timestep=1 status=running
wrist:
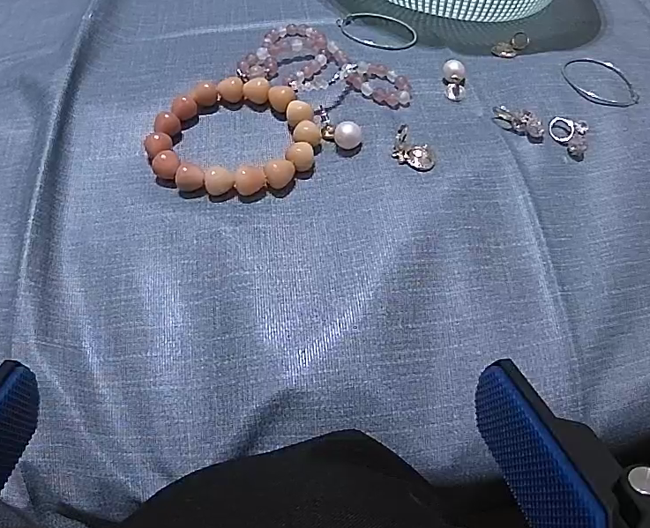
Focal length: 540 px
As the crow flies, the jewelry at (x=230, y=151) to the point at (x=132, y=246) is 0.056 meters.
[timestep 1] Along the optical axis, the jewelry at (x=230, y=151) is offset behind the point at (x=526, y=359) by 0.040 meters.
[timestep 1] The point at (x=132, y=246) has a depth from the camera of 0.190 meters.
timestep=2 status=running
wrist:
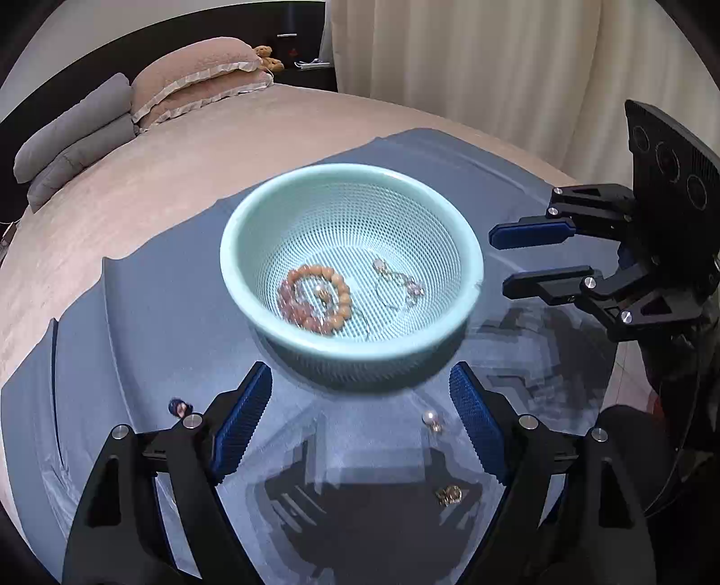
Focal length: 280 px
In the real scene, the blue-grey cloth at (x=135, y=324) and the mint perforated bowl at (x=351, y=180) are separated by 0.266 meters, point to point.
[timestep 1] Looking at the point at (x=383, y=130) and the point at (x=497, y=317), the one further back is the point at (x=383, y=130).
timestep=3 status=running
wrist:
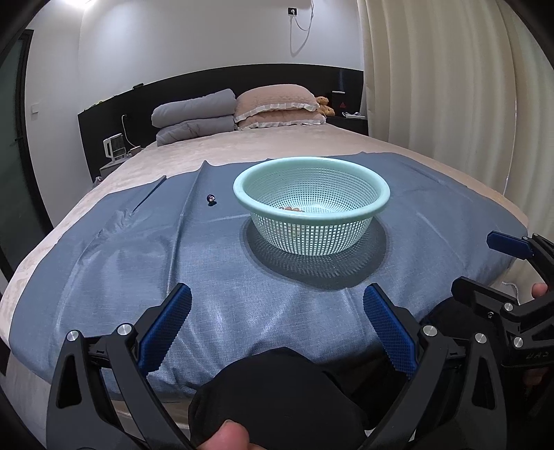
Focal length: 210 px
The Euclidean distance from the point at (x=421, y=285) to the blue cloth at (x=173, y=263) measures 0.306 meters.
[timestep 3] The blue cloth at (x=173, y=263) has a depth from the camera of 0.246 meters.
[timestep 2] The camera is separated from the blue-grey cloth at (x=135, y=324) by 0.208 meters.
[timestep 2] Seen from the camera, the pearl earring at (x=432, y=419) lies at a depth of 0.186 meters.
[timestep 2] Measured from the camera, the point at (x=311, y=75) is 1.192 meters away.
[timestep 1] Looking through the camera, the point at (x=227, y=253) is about 0.190 meters away.
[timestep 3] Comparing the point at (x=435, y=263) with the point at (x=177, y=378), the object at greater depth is the point at (x=435, y=263).
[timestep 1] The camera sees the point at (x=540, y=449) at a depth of 0.085 meters.
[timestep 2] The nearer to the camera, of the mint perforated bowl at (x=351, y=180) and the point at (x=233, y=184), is the mint perforated bowl at (x=351, y=180).
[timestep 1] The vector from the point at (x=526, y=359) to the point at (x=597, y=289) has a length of 0.041 meters.
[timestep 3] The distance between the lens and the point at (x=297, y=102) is 1.332 meters.
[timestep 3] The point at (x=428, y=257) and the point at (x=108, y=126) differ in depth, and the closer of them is the point at (x=428, y=257).
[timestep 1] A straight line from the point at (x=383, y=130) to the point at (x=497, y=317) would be 0.092 meters long.
